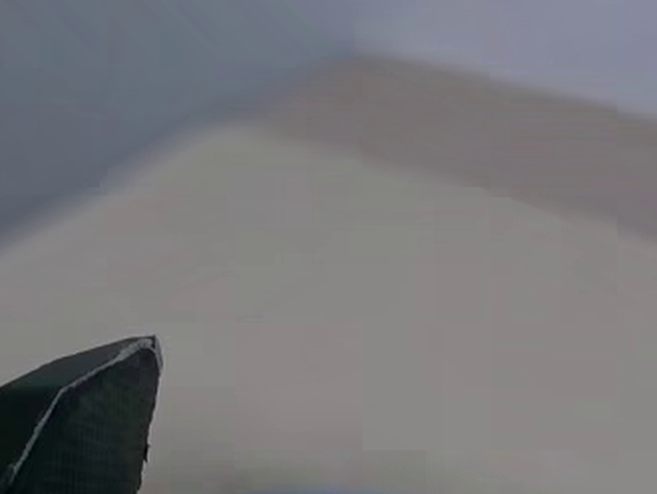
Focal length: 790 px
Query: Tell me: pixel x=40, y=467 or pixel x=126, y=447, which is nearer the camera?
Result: pixel x=40, y=467
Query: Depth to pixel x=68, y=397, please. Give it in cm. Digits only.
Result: 7.6
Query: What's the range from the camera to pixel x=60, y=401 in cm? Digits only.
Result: 7.5
